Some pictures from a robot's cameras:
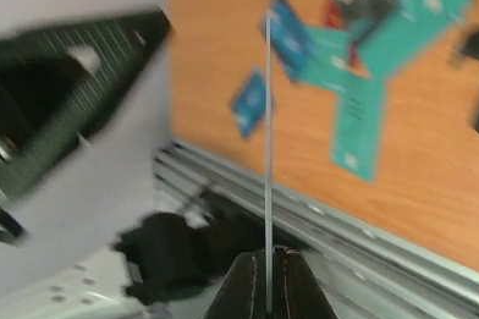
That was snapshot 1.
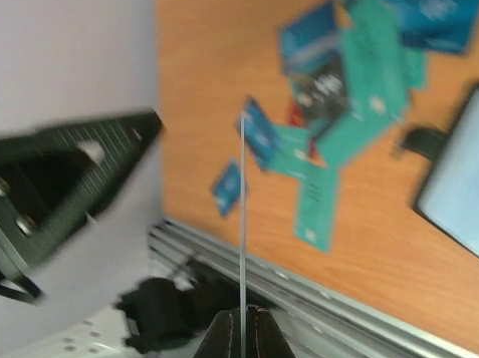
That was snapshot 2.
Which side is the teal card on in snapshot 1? right
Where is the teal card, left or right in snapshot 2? right
